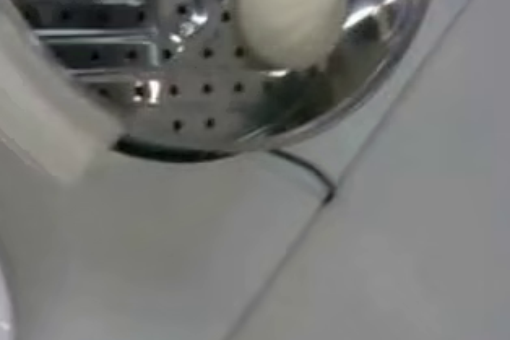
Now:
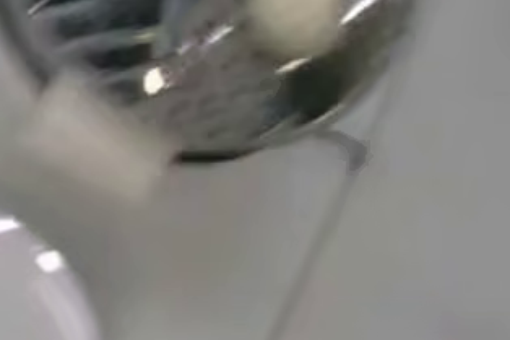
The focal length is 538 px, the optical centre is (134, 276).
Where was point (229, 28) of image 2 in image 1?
[205, 16]
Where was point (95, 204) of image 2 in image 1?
[38, 185]
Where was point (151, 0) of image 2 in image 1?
out of view
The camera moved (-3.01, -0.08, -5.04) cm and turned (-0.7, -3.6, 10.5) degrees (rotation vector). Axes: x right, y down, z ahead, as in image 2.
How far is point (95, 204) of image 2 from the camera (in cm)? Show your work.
Match in image 1: (38, 185)
Lens distortion: small
Without the rotation = (38, 185) rotated by (0.7, 3.6, -10.5) degrees = (57, 195)
Parallax in x = 57 - 95 = -38 px
Pixels from centre = 57 - 134 = -77 px
Depth = (focal length × move right - pixels from centre × move ahead) / parallax = (538 × (-3.01) - (-77) × (-5.04)) / (-38) = (-1619.38 - 388.08) / (-38) = -2007.46 / (-38) = 52.8 cm
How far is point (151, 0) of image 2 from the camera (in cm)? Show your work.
Match in image 1: out of view, so can't triangulate
Depth ≈ 38.0 cm
